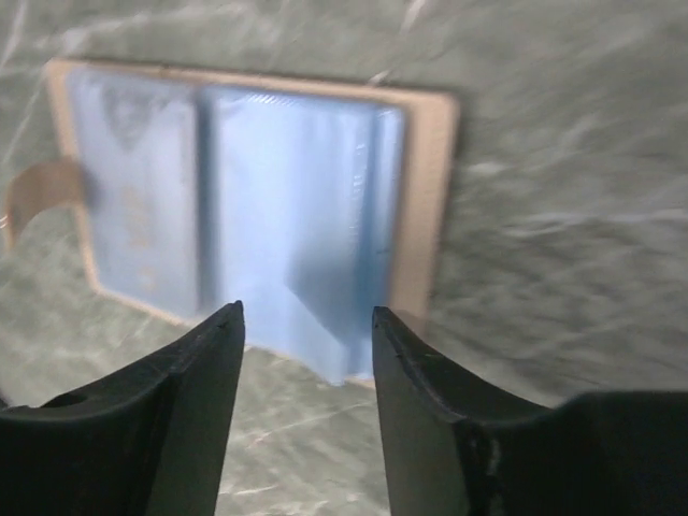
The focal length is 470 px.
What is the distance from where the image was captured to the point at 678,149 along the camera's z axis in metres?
0.12

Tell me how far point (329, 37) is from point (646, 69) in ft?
0.27

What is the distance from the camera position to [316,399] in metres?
0.19

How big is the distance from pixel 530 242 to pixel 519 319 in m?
0.03

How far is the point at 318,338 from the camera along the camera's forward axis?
0.17 m

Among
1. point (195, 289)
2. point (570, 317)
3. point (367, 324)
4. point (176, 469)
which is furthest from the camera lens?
point (195, 289)

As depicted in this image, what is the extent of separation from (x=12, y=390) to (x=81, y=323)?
0.12 metres

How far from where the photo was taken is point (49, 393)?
285 millimetres

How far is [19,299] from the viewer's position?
25.8cm

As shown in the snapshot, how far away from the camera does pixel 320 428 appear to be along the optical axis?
0.20 m

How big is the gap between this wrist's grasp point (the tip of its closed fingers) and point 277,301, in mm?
25

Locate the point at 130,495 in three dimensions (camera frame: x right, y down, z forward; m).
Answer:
(-0.030, 0.033, 0.063)

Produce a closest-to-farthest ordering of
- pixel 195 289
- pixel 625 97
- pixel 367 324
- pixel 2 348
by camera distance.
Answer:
pixel 625 97
pixel 367 324
pixel 195 289
pixel 2 348

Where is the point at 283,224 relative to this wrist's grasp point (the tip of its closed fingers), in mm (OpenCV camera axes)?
(-8, -29, 8)

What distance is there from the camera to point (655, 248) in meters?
0.12

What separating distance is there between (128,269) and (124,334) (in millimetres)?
53

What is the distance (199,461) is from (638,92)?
131 millimetres

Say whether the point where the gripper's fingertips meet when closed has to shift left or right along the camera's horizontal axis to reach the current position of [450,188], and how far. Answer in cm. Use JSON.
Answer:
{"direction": "right", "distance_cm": 4.4}

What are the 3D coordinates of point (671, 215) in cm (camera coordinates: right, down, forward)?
(8.2, -1.1, 12.0)

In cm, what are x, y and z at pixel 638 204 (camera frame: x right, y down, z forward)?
(7.5, -1.4, 12.2)

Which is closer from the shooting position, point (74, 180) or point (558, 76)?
point (558, 76)

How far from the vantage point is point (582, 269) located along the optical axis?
13.4 cm

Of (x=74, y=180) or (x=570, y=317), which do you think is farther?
(x=74, y=180)

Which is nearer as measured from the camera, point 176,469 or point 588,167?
point 176,469

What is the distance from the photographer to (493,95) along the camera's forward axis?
12.6 centimetres

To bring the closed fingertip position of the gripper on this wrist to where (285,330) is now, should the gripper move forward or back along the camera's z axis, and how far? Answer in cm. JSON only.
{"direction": "forward", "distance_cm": 2.5}

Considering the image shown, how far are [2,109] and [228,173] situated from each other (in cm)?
13.2
